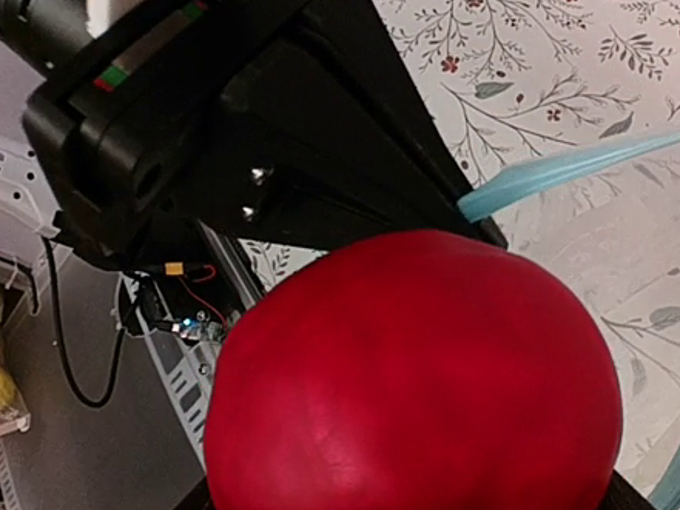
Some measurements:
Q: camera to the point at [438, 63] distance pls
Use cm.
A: I'd say 43.6 centimetres.
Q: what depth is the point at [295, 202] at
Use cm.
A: 13.8 centimetres, roughly.
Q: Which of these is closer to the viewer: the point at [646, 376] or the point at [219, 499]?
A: Pretty sure it's the point at [219, 499].
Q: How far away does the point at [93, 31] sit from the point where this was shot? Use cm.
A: It's 9.6 centimetres away.
